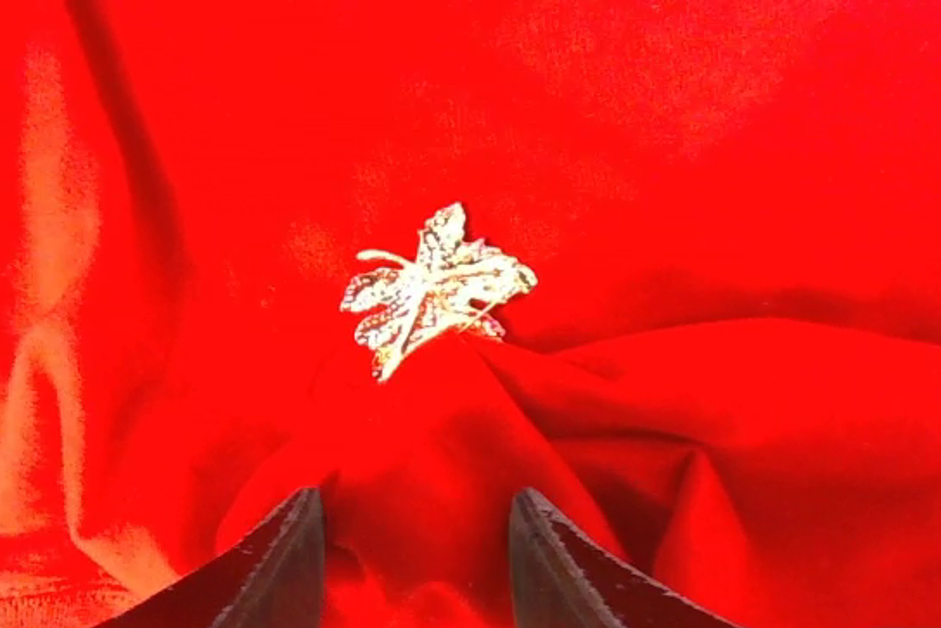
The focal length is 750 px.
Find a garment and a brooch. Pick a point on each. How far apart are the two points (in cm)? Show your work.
Garment: at (819, 433), depth ≈ 14.1 cm
Brooch: at (438, 286), depth ≈ 15.6 cm
Difference across the image ≈ 7.8 cm
Depth difference = 15.6 - 14.1 = 1.5 cm
Distance = √(difference across the image² + depth difference²) = √(7.8² + 1.5²) = 7.9 cm
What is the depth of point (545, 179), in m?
0.148
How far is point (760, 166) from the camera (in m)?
0.144
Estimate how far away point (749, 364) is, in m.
0.140
